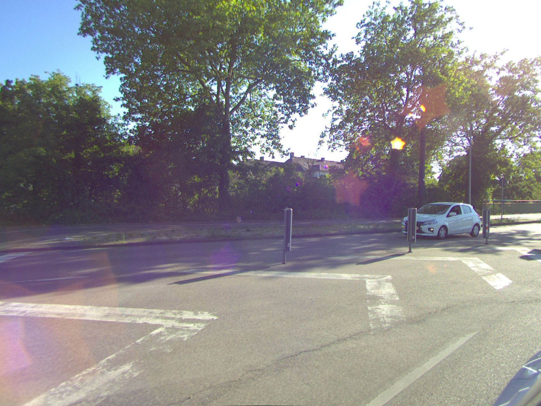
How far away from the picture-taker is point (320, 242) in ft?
38.7

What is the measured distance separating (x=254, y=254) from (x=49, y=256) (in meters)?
5.33

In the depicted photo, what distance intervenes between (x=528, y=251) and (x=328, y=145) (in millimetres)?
18714

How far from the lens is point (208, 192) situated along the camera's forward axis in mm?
20279

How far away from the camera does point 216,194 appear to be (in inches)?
794

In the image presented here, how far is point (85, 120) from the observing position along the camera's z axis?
18511 millimetres

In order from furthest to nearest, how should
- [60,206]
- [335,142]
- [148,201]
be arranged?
[335,142], [148,201], [60,206]

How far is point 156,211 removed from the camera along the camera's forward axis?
1749 cm

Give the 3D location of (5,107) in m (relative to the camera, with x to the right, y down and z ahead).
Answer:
(-14.02, -4.84, 17.37)

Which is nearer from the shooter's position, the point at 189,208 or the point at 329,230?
the point at 329,230

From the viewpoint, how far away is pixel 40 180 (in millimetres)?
15401

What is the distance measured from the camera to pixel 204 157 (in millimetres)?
19967

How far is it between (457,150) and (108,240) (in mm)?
30294

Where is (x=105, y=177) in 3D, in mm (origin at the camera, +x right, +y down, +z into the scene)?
(-9181, -1348, 18468)

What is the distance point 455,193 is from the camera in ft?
105

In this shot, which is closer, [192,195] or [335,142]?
[192,195]

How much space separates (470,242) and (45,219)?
59.6 ft

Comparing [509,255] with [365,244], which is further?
[365,244]

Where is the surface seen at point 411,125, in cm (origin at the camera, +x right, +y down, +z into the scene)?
(1221, -646, 2931)

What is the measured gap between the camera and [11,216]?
602 inches

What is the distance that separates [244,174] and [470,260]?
45.5 ft

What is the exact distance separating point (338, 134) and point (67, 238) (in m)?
20.9

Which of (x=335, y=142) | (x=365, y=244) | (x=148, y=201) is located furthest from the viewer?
(x=335, y=142)
